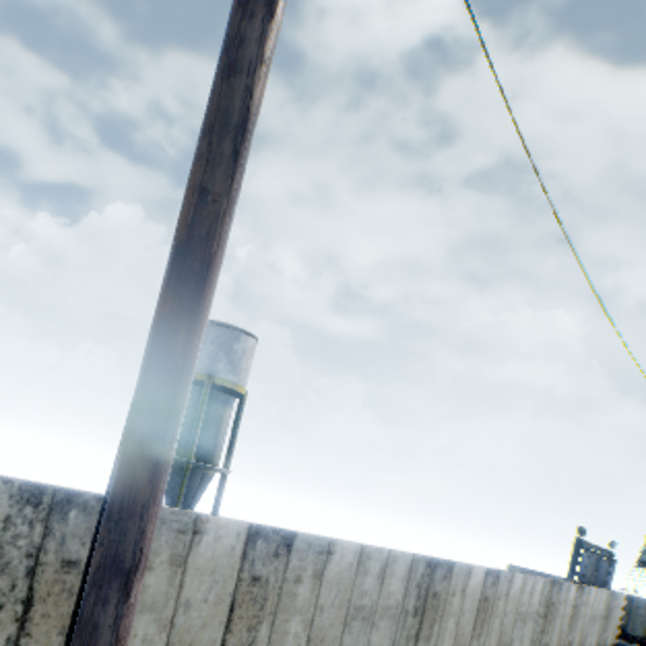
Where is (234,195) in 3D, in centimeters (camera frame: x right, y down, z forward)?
(-37, -48, 271)

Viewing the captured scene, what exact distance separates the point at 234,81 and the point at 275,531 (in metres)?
8.62

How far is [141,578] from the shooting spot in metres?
2.31

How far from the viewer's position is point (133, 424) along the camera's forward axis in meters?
2.41

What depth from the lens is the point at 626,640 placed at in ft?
160

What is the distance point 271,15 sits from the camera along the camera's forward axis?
9.45 feet

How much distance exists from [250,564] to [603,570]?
4512 centimetres

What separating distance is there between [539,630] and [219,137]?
25017 mm

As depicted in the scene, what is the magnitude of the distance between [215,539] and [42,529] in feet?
9.80

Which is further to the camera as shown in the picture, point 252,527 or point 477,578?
point 477,578

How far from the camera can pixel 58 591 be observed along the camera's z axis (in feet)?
22.4

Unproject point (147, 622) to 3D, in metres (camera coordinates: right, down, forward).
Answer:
(-2.31, 3.96, 7.95)

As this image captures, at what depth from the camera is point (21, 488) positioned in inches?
254

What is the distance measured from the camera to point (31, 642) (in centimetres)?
650

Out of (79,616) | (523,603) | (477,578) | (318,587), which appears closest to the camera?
(79,616)

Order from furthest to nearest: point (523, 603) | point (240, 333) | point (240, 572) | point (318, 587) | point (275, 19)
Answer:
point (240, 333) > point (523, 603) > point (318, 587) > point (240, 572) > point (275, 19)

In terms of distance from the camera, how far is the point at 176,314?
8.25 feet

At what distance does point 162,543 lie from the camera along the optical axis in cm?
817

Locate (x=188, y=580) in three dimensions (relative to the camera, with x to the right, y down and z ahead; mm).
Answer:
(-1872, 3612, 8600)

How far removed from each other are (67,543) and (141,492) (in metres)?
5.46

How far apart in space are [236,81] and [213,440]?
33.4 meters

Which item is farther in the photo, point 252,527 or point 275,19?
point 252,527
